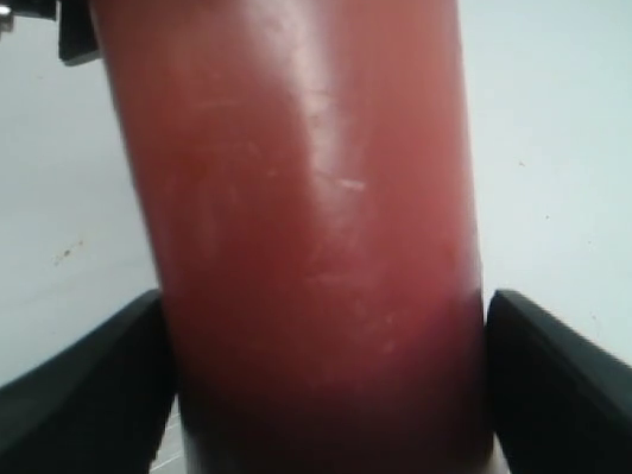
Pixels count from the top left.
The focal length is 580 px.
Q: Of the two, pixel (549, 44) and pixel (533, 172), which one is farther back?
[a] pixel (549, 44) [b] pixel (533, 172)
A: [a] pixel (549, 44)
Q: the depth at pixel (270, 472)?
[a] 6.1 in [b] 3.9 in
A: [b] 3.9 in
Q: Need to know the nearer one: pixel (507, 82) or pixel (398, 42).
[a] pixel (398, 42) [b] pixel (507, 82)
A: [a] pixel (398, 42)
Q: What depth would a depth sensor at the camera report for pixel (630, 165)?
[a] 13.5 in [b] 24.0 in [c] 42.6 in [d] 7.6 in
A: [a] 13.5 in
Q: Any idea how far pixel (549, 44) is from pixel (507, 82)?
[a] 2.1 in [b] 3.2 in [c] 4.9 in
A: [a] 2.1 in
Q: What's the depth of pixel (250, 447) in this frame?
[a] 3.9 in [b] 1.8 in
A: [a] 3.9 in
